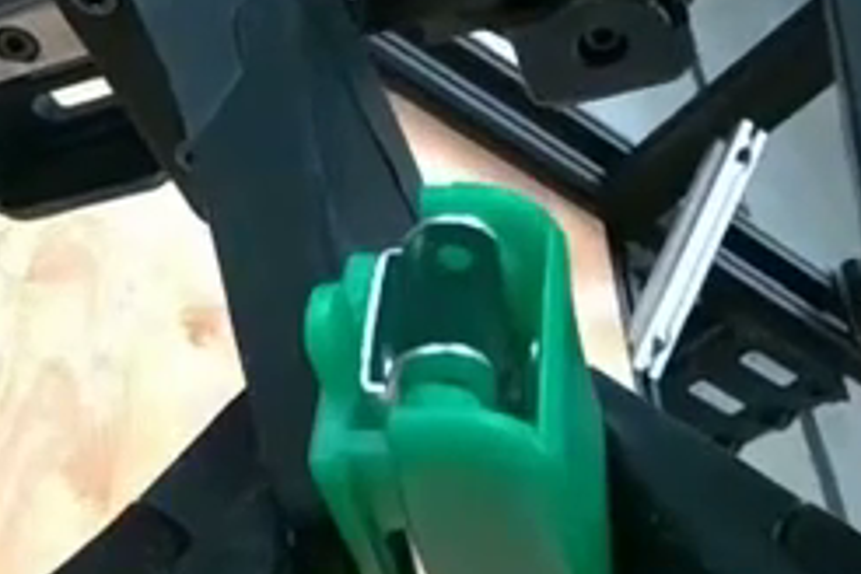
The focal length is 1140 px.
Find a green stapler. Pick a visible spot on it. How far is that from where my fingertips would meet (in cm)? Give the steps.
Where the fingertips would meet: at (425, 399), depth ≈ 11.0 cm
Green stapler: at (460, 453), depth ≈ 7.2 cm
Ahead = object depth - fingertip depth = 7.2 - 11.0 = -3.8 cm
Right of the fingertips ≈ -0.1 cm
Down from the fingertips ≈ -0.3 cm
Total distance = √(ahead² + right² + down²) = √((-3.8)² + (-0.1)² + (-0.3)²) = 3.8 cm
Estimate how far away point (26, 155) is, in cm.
17.3
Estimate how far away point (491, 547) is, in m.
0.077
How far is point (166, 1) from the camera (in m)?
0.110
